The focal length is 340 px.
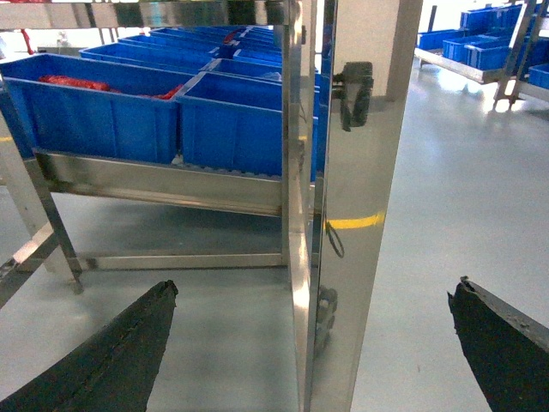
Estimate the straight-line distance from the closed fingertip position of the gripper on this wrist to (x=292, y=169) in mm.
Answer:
632

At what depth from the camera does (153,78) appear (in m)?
1.064

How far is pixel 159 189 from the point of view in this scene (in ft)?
2.850

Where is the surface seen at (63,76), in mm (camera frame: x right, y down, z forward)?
(-662, -422, 1048)

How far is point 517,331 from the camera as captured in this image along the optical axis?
0.241 feet

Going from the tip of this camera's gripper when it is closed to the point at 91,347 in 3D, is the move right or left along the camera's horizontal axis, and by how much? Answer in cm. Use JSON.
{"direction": "left", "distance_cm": 5.0}

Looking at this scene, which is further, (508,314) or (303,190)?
(303,190)

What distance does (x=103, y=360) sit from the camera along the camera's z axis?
0.234 feet

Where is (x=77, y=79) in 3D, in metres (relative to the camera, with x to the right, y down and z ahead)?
(-0.623, -0.416, 1.053)

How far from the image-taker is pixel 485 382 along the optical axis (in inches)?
3.34

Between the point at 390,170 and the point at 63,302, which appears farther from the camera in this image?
the point at 63,302

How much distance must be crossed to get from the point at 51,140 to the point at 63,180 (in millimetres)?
102

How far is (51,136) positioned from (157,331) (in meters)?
0.938

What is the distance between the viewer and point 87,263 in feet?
3.024

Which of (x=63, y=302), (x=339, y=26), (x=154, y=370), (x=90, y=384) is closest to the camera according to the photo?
(x=90, y=384)

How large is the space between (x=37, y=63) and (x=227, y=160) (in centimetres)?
64.9

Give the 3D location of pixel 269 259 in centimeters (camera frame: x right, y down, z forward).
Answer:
(-2.6, 12.5, 93.5)

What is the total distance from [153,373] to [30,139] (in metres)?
0.953

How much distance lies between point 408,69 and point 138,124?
79.6cm

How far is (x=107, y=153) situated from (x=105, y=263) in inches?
11.79

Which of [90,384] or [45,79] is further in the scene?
[45,79]

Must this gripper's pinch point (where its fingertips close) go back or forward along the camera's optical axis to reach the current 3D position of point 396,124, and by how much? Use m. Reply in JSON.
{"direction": "forward", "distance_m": 0.065}

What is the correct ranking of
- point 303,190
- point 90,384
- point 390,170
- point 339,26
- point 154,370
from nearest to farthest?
point 90,384 < point 154,370 < point 339,26 < point 390,170 < point 303,190

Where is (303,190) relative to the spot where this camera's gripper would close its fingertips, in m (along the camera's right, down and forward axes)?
(0.043, -0.072, 0.645)

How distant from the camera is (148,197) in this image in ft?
2.903

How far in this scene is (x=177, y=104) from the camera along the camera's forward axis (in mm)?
820

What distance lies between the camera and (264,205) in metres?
0.899
